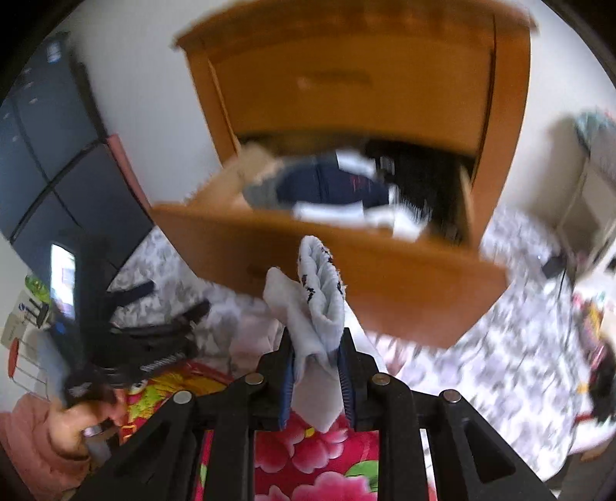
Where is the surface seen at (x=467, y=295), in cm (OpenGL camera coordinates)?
(11.7, -1.8, -15.0)

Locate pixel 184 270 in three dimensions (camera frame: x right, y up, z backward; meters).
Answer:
(-0.328, 0.003, -0.544)

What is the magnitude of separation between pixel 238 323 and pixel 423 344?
0.34 metres

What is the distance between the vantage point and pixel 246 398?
2.65 inches

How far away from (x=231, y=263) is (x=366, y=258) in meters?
0.16

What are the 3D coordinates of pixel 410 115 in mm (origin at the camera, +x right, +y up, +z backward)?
(121, 191, -226)

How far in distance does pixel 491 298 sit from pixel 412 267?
71 mm

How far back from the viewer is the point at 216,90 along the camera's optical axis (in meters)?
0.27

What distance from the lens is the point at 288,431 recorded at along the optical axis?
15.3 cm

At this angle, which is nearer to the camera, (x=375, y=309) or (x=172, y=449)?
(x=172, y=449)

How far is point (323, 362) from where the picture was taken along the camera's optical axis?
0.11 metres

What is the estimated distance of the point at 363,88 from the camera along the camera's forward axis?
22.0 cm

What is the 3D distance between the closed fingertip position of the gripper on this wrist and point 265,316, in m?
0.31

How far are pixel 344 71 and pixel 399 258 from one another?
242 mm

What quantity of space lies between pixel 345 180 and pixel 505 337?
1.344 ft

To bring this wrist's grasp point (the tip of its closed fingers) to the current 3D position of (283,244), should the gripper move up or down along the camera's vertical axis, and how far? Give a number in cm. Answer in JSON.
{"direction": "up", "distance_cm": 5.9}

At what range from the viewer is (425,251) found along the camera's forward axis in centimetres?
14.5

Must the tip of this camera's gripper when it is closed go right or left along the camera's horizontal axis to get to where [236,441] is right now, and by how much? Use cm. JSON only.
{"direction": "left", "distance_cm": 2.1}

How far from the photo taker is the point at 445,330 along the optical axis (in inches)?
7.83

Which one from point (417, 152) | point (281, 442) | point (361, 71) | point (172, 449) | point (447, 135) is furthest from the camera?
point (417, 152)

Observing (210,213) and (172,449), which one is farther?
(210,213)

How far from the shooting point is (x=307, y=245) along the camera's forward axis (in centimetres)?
13.0

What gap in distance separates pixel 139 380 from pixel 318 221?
0.18 m

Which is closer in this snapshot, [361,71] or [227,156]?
[361,71]

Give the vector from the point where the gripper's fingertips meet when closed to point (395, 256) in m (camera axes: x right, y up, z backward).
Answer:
(0.055, 0.047, -0.025)

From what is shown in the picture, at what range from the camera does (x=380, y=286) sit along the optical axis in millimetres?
187

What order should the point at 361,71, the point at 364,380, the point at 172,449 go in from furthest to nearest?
the point at 361,71
the point at 364,380
the point at 172,449
